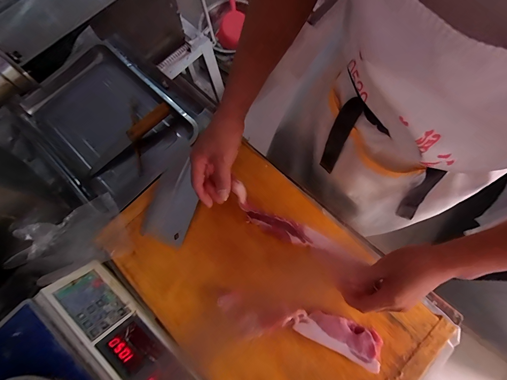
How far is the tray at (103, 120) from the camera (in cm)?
64.6
